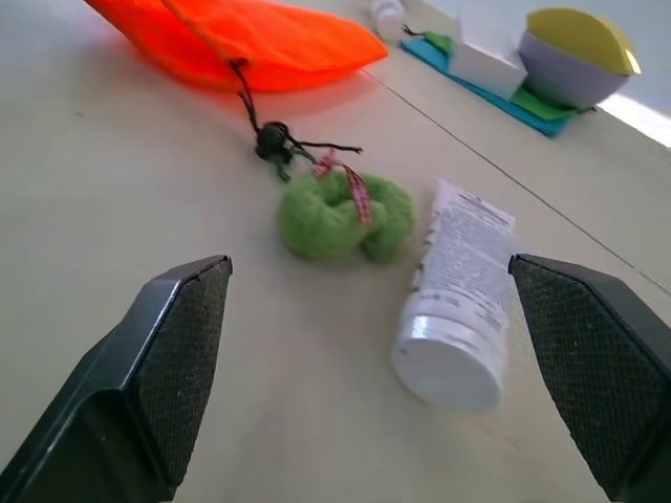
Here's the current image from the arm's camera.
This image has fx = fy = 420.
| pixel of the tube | x=460, y=304 |
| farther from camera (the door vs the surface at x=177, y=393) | not in frame |
